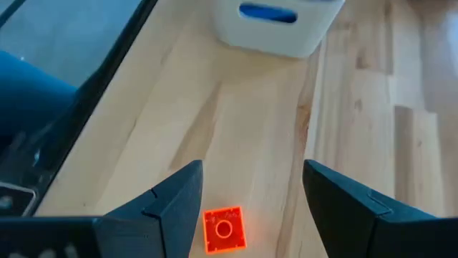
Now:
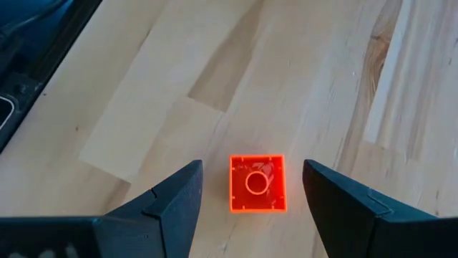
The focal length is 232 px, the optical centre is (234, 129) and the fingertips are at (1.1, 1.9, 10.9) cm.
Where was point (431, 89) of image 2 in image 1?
[343, 141]
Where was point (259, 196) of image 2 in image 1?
[226, 239]
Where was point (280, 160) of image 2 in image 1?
[239, 210]
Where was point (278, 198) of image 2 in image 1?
[239, 238]
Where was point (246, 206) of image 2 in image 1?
[217, 247]
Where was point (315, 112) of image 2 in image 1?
[263, 171]
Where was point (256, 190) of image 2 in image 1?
[223, 235]
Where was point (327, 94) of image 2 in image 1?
[271, 155]
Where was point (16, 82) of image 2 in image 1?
[35, 174]
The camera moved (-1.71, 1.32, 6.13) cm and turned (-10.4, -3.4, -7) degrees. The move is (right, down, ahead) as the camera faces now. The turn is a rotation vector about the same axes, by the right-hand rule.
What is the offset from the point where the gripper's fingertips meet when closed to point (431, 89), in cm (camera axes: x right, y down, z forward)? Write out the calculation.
In image 1: (343, 141)
Lens distortion: small
Without the rotation = (343, 141) rotated by (10.4, 3.4, 7) degrees = (361, 113)
Parallax in x = 361 − 431 = -70 px
Pixels from centre = 361 − 234 = 127 px
Depth = (focal length × move right − pixels from centre × move ahead) / parallax = (232 × (-1.71) − 127 × 6.13) / (-70) = (-396.72 − 778.51) / (-70) = -1175.23 / (-70) = 16.8 cm
Right of the camera ≈ 14.5 cm
Down from the camera ≈ -3.0 cm
From the fingertips = (right, down, depth) − fingertips = (14.5, -3.0, 16.8) − (1.1, 1.9, 10.9) = (13.4, -4.9, 5.9) cm
Between the fingers? no
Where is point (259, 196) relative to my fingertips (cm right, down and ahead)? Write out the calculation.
In image 1: (226, 239)
Lens distortion: small
Without the rotation = (226, 239) rotated by (10.4, 3.4, 7) degrees = (230, 190)
Parallax in x = 230 − 259 = -29 px
Pixels from centre = 230 − 234 = -4 px
Depth = (focal length × move right − pixels from centre × move ahead) / parallax = (232 × (-1.71) − (-4) × 6.13) / (-29) = (-396.72 − (-24.52)) / (-29) = -372.2 / (-29) = 12.8 cm
Right of the camera = (x − centre x) × depth / focal length = (259 − 234) × 12.8 / 232 = 1.4 cm
Down from the camera = (y − centre y) × depth / focal length = (196 − 129) × 12.8 / 232 = 3.7 cm
From the fingertips = (right, down, depth) − fingertips = (1.4, 3.7, 12.8) − (1.1, 1.9, 10.9) = (0.3, 1.8, 1.9) cm
Between the fingers? no
